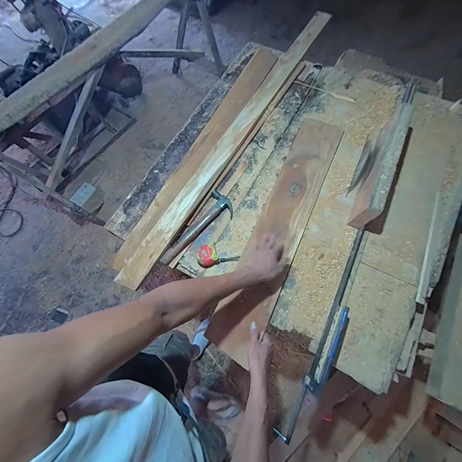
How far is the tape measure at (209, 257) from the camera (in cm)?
76.1
